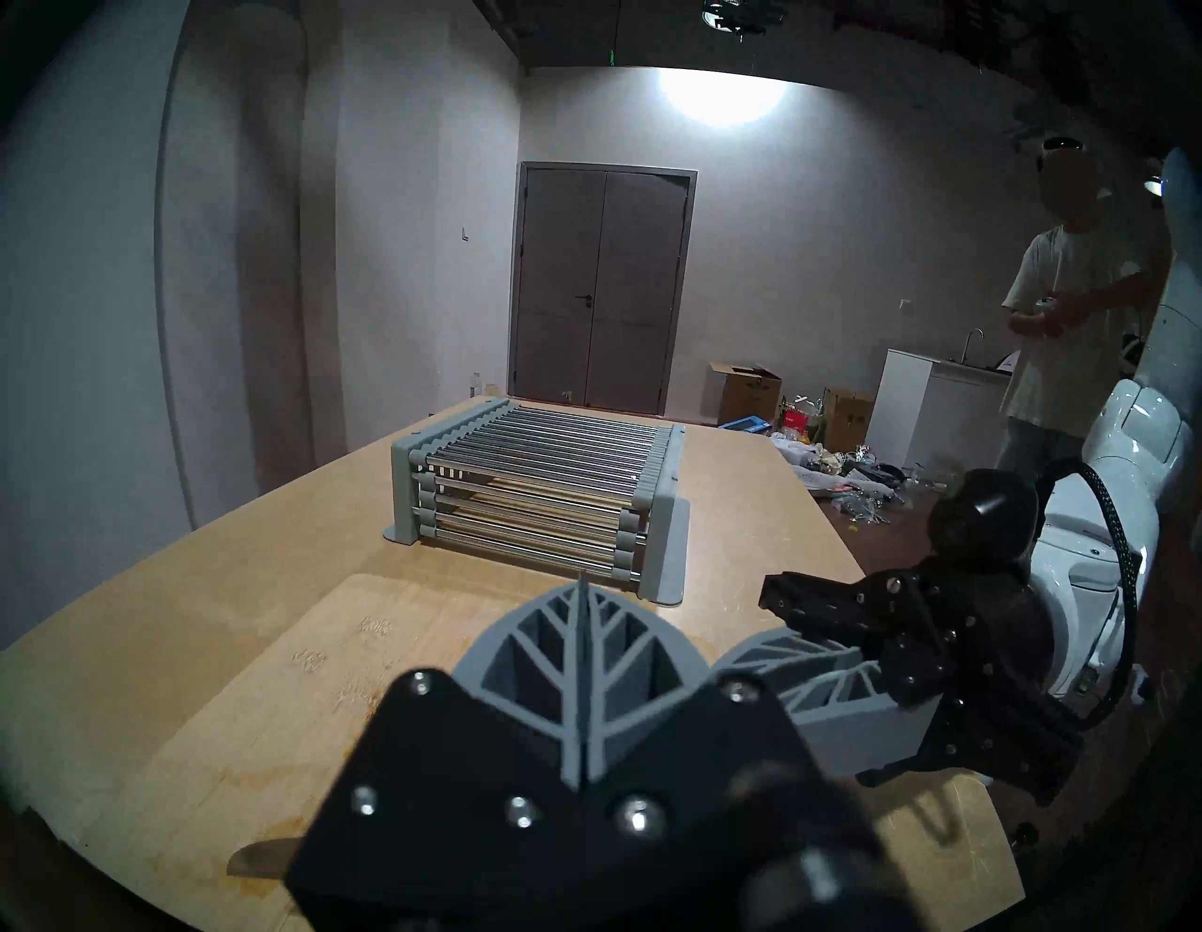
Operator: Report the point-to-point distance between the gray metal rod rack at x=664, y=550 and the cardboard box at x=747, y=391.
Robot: Somewhere around 134.7in.
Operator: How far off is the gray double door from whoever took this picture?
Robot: Depth: 161.0in.
